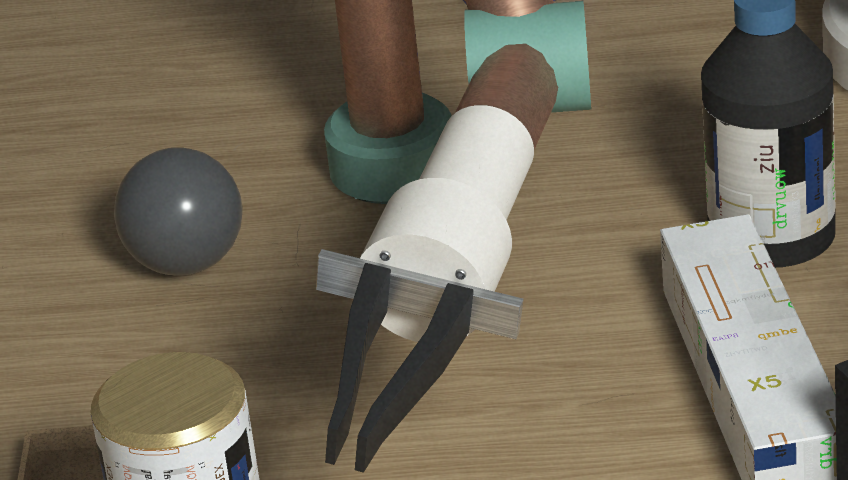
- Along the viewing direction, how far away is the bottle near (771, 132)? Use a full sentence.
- In camera coordinates, the bottle near (771, 132) has a depth of 1.44 metres.
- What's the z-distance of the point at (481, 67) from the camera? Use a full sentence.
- The point at (481, 67) lies at roughly 1.37 metres from the camera.
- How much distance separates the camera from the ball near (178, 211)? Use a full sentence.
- From the viewpoint of this photo, the ball near (178, 211) is 1.48 metres away.
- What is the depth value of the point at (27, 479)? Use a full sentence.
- The camera is separated from the point at (27, 479) by 1.38 metres.
